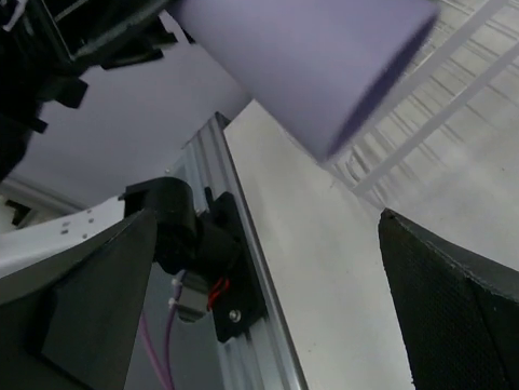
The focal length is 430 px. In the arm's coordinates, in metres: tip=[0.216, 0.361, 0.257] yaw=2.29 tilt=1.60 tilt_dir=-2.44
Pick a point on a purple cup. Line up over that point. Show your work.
Purple cup: pixel (292, 19)
Spot straight below the gripper: (511, 364)
Gap right in the picture ~ 0.033 m, ignoring height (the point only appears left of the landing spot because of the viewpoint)
Gap up in the picture ~ 0.063 m
Picture right, in the arm's axes = (cos(yaw), sin(yaw)) = (cos(2.29), sin(2.29)) = (-0.659, 0.752)
Picture up, in the arm's axes = (-sin(yaw), cos(yaw)) = (-0.752, -0.659)
Move = gap right * picture right + gap up * picture up = 0.033 * (-0.659, 0.752) + 0.063 * (-0.752, -0.659) = (-0.069, -0.017) m
Goal = tip + move = (0.216, 0.361) + (-0.069, -0.017) = (0.147, 0.344) m
Length of the move = sqrt((-0.069)**2 + (-0.017)**2) = 0.071 m
Lined up before moving (within 0.02 m)? 0.071 >= 0.02, so no
